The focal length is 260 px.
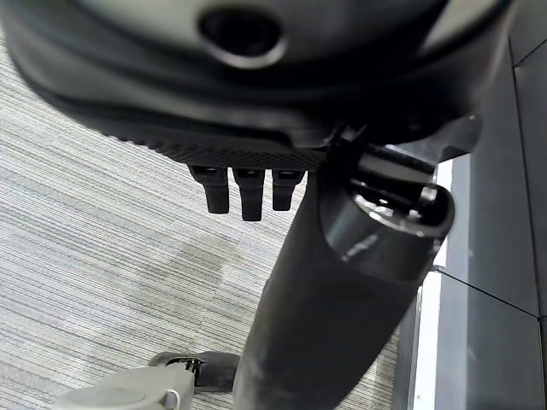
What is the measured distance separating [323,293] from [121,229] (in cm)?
64.5

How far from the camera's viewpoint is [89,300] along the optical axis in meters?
0.53

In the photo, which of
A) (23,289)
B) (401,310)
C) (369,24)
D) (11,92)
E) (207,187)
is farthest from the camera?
(11,92)

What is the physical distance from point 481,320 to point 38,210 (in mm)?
993

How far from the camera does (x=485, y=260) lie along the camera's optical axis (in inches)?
25.16

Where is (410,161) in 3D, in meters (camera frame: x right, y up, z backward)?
(0.030, 0.013, -0.062)

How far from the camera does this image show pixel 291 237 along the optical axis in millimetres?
74

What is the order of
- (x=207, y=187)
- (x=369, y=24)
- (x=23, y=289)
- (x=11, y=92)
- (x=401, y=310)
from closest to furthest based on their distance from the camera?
(x=369, y=24) < (x=401, y=310) < (x=207, y=187) < (x=23, y=289) < (x=11, y=92)

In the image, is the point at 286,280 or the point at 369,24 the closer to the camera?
the point at 369,24

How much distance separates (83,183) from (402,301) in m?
0.73

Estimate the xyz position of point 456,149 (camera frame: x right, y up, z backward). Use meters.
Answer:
(0.040, 0.015, -0.061)

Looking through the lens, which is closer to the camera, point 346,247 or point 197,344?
point 346,247

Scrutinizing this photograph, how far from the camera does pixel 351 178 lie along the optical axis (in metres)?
0.07

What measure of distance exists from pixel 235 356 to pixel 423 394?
0.38m

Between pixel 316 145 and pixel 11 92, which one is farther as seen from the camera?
pixel 11 92

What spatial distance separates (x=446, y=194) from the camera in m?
0.07

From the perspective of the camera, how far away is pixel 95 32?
40 millimetres

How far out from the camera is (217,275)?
0.61m

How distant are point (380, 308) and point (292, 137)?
4.7 cm

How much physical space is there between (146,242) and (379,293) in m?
0.63

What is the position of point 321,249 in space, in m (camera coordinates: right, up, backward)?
(0.008, -0.008, -0.061)

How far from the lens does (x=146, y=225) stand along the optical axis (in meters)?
0.60

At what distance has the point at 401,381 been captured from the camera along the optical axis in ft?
1.95
